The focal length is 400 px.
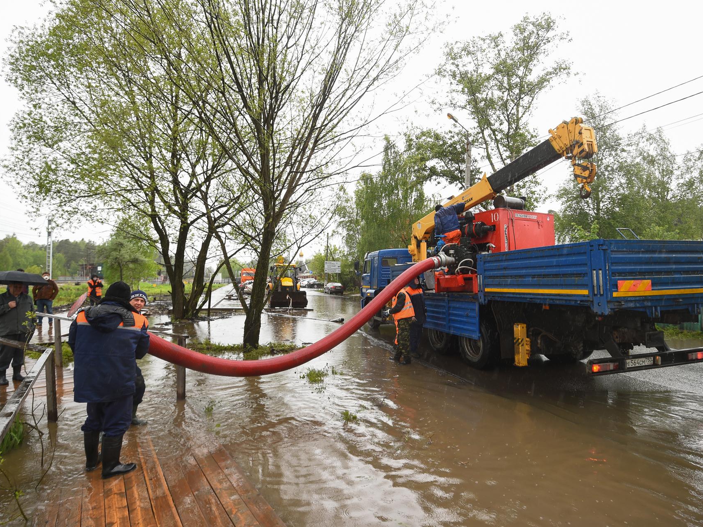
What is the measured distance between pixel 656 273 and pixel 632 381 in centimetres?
263

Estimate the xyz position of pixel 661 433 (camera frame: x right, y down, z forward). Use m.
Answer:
(3.33, 1.82, 4.38)

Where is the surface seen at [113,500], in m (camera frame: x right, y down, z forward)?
(-1.72, 1.72, 2.91)

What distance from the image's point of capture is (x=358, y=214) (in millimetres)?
32539

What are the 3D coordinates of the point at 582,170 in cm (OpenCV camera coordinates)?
(359, -144, 632)

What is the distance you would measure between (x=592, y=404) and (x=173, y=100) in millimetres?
9655

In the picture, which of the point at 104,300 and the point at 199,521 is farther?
the point at 104,300

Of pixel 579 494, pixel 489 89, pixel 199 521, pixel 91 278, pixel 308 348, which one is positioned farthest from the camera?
pixel 489 89

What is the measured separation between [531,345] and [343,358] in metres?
3.86

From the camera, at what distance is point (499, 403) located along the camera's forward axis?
17.9 feet

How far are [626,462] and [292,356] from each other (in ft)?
11.6

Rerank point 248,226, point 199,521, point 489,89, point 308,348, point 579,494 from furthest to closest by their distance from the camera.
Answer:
point 489,89 → point 248,226 → point 308,348 → point 579,494 → point 199,521

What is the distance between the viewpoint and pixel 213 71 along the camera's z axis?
23.3 ft

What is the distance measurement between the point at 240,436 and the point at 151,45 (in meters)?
7.25

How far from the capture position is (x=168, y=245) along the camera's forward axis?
1426 cm

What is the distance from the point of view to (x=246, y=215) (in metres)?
9.97

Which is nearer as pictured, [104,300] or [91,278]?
[104,300]

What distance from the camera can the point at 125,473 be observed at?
3349 mm

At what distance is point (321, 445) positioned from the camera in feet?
13.5

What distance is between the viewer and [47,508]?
9.34 feet

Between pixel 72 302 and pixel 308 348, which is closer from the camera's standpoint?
pixel 308 348

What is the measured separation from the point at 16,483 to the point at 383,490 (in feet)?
9.77

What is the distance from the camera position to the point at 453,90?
68.0ft
